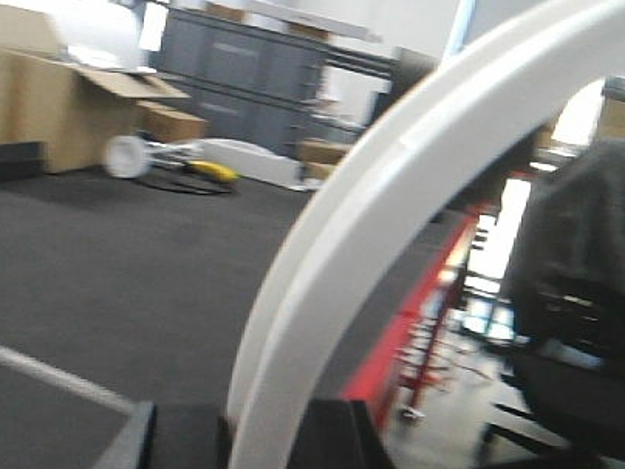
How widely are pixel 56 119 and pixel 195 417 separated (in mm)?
1673

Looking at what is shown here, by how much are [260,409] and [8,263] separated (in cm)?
112.0

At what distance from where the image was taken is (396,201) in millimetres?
98

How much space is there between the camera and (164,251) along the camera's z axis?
138.5cm

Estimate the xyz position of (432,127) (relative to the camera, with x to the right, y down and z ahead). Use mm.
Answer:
(15, -14, 102)

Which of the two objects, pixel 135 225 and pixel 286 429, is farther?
pixel 135 225

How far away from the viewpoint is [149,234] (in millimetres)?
1459

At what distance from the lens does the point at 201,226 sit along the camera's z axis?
1.625 metres

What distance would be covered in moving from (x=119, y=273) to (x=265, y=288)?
1094 millimetres

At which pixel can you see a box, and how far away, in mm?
(39,99), 1655 mm

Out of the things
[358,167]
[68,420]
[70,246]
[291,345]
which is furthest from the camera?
[70,246]

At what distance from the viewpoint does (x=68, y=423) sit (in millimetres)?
756

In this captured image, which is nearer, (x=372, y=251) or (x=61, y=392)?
(x=372, y=251)

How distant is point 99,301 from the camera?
3.543ft

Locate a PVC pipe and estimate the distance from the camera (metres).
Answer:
(378, 198), 0.098 metres

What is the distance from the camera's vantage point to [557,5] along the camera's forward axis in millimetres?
113

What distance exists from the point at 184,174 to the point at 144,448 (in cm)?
220.4

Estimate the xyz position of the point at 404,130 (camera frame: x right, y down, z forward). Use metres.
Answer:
(0.013, -0.015, 0.111)

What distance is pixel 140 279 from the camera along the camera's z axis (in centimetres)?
119.8
